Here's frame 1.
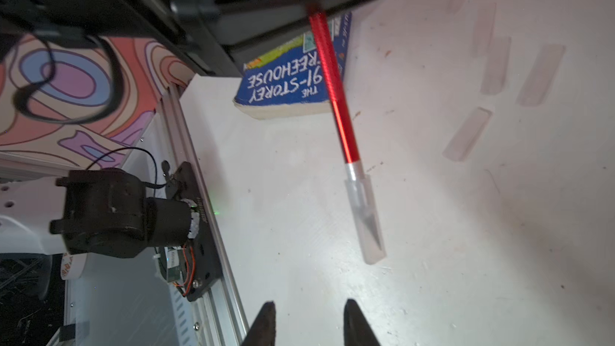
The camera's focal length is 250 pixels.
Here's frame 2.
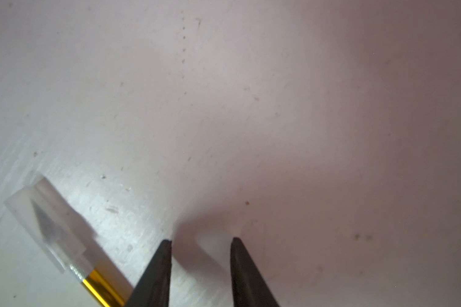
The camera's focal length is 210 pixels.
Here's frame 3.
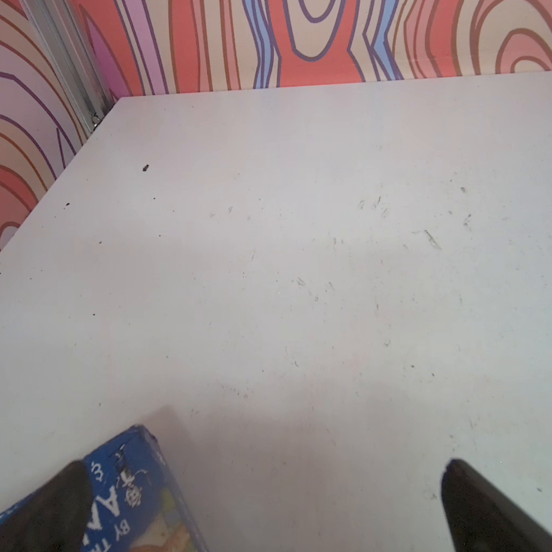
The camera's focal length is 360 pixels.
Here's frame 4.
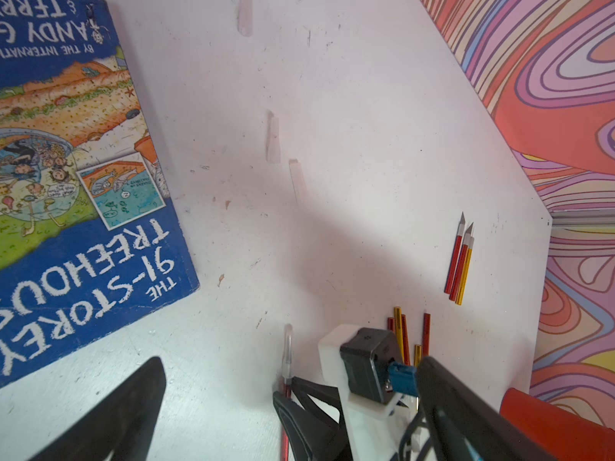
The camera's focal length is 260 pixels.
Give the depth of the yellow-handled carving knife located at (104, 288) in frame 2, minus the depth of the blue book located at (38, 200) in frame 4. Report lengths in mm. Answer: -43 mm
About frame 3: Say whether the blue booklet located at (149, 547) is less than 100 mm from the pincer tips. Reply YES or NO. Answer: YES
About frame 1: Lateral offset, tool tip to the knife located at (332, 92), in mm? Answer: right by 9 mm
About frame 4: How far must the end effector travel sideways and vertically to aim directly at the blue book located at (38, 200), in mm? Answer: left by 141 mm, up by 35 mm
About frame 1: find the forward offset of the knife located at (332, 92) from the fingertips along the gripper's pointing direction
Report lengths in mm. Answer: 55 mm
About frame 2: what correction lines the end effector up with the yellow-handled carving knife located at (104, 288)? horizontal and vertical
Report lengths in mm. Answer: left by 49 mm, down by 22 mm
